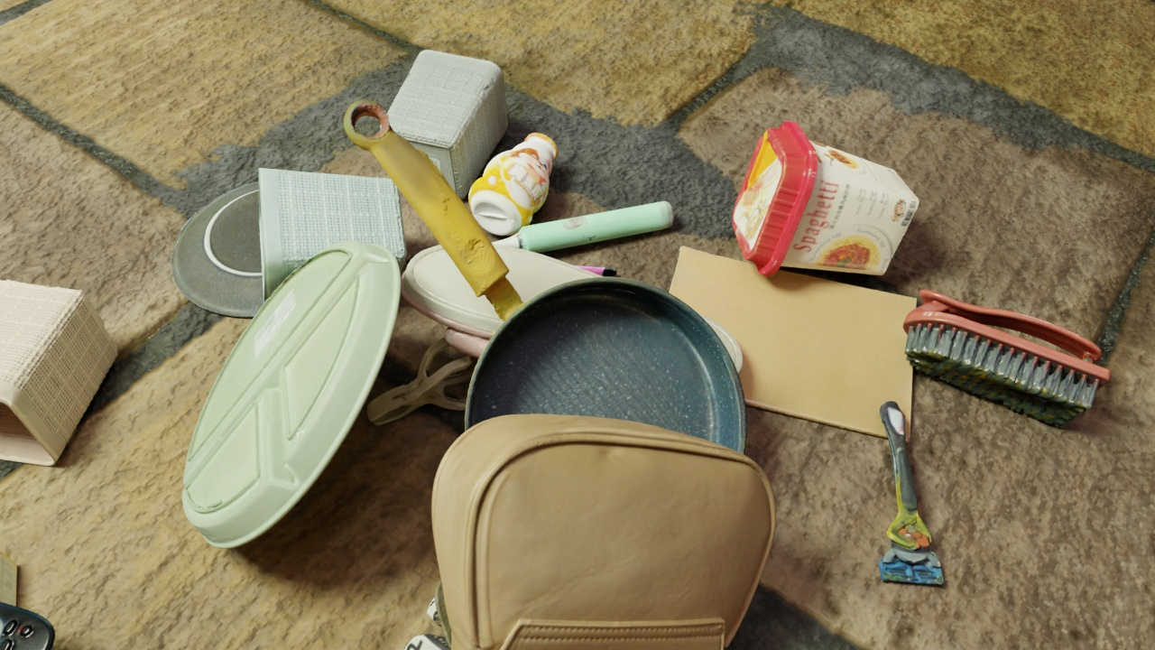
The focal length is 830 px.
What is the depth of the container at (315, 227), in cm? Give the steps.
Opposite edges: (259, 232), (403, 232)
Actual span across the line of sight ≈ 12.1 cm
Span in the image = 403 − 259 = 144 px
Distance from the camera = focal length × actual span / span in the image = 830 × 12.1 / 144 = 69.7 cm
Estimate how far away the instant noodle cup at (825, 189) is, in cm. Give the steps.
Opposite edges: (744, 177), (896, 251)
Actual span across the line of sight ≈ 14.7 cm
Span in the image = √((896 − 744)² + (251 − 177)²) = 169 px
Distance from the camera = focal length × actual span / span in the image = 830 × 14.7 / 169 = 72.2 cm
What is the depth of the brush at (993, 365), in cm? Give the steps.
Opposite edges: (907, 316), (1096, 392)
Actual span across the line of sight ≈ 16.2 cm
Span in the image = √((1096 − 907)² + (392 − 316)²) = 204 px
Distance from the camera = focal length × actual span / span in the image = 830 × 16.2 / 204 = 65.9 cm
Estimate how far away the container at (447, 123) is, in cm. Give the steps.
Opposite edges: (489, 60), (429, 158)
Actual span across the line of sight ≈ 11.2 cm
Span in the image = √((489 − 429)² + (158 − 60)²) = 115 px
Distance from the camera = focal length × actual span / span in the image = 830 × 11.2 / 115 = 80.8 cm
